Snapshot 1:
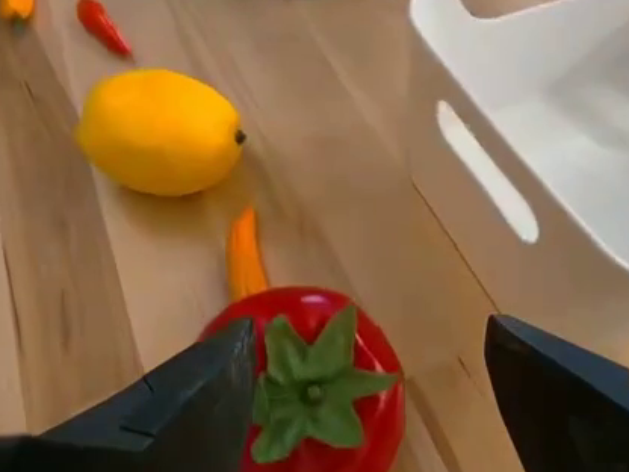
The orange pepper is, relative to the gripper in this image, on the left.
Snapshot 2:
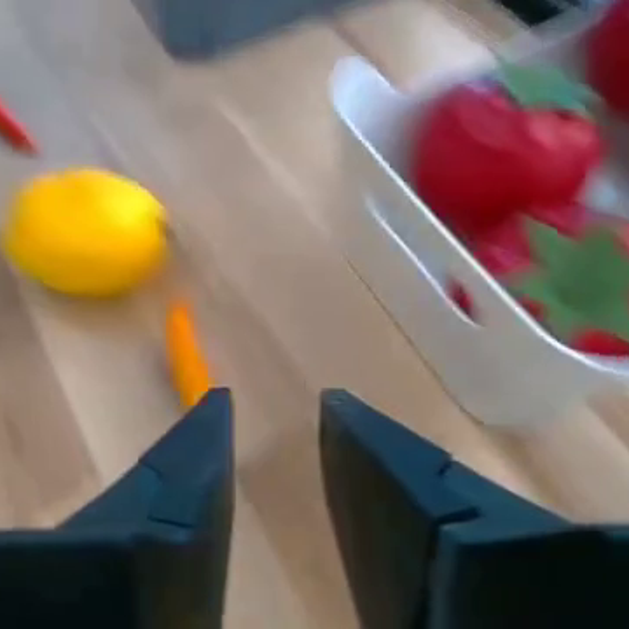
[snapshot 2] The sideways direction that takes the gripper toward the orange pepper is left.
